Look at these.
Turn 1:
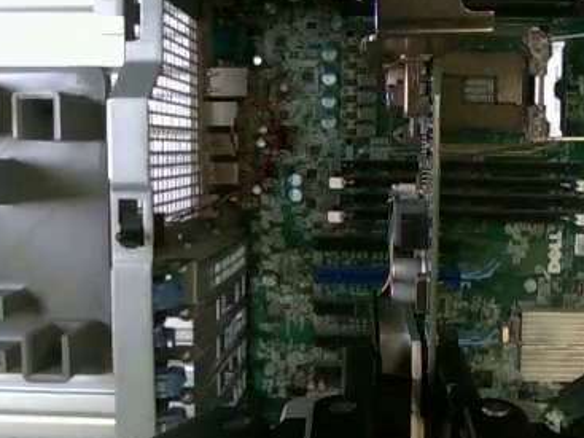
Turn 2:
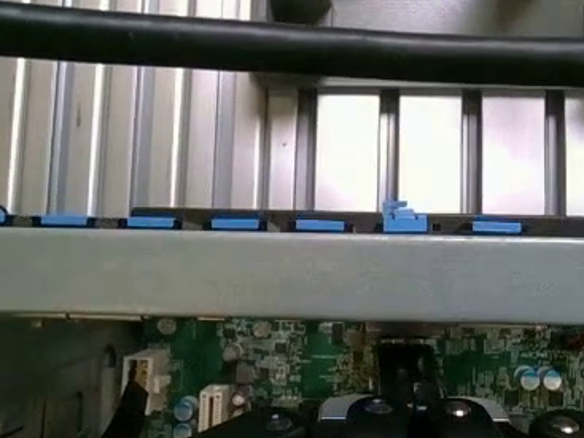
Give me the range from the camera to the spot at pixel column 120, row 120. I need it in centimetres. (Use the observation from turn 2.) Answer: 31
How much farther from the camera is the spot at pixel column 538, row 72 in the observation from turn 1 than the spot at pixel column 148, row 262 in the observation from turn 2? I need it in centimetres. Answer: 23
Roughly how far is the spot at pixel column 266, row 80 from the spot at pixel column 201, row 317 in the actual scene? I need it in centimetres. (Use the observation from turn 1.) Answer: 16
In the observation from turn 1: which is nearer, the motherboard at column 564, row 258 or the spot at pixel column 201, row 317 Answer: spot at pixel column 201, row 317
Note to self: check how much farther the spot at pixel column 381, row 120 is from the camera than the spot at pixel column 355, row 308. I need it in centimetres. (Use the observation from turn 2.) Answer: 17
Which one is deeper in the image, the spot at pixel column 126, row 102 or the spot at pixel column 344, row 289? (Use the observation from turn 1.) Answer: spot at pixel column 344, row 289
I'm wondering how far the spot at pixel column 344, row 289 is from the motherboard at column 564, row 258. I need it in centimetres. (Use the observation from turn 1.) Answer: 14
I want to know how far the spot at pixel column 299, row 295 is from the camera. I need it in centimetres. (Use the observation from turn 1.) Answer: 40
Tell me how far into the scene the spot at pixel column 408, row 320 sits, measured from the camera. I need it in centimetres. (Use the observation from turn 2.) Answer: 12
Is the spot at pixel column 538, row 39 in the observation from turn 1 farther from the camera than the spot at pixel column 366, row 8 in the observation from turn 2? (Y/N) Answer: Y
